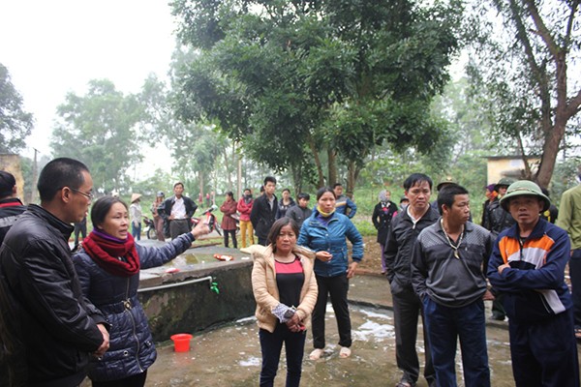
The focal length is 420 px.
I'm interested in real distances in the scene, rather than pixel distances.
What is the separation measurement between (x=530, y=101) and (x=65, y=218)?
27.1 feet

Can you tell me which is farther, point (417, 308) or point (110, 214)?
point (417, 308)

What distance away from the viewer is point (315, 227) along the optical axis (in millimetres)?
4301

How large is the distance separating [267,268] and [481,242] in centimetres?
155

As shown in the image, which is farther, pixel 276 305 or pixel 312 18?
pixel 312 18

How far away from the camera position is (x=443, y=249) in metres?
2.95

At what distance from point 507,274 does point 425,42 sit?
227 inches

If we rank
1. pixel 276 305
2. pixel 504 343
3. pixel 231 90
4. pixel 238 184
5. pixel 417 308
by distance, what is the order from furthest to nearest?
pixel 238 184, pixel 231 90, pixel 504 343, pixel 417 308, pixel 276 305

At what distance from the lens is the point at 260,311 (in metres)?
3.12

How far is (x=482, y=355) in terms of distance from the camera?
2842 mm

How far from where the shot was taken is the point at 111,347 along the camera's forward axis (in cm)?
227

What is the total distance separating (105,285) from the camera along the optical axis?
232 cm

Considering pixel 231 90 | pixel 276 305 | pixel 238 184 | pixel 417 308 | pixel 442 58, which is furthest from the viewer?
pixel 238 184

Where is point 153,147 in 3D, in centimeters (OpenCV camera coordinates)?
(-1297, -435, 3984)

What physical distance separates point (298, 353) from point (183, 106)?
7.66 m

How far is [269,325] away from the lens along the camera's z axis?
304cm

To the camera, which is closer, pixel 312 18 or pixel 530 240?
pixel 530 240

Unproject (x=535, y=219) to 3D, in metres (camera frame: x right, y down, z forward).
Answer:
(1.55, 0.16, 2.66)

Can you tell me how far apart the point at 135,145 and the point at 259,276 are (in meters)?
39.9

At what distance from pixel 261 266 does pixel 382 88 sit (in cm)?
595

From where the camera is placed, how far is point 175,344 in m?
4.55

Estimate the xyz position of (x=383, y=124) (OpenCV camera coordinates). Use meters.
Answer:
(1.63, -1.21, 7.34)

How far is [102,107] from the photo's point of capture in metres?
38.2
